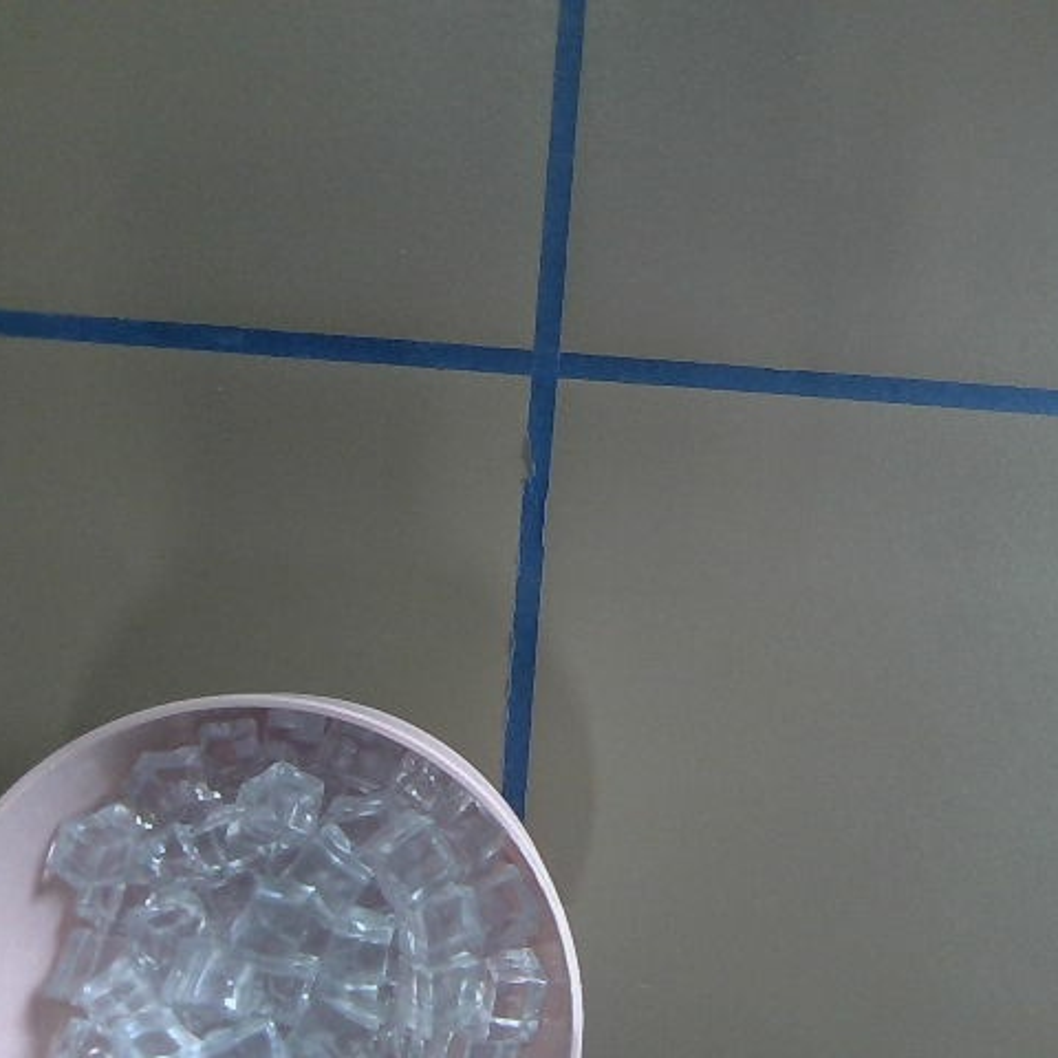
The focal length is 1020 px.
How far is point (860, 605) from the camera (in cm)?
40.9
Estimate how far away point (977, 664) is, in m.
0.411
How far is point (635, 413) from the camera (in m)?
0.402
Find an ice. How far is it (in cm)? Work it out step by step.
Pixel: (91, 849)
Endpoints: (47, 869), (142, 833)
Span in pixels = √((142 − 47)² + (869 − 833)²) = 102 px
Physical span ≈ 3.3 cm
Distance = focal length × physical span ÷ span in pixels = 1020 × 3.3 ÷ 102 = 33.0 cm
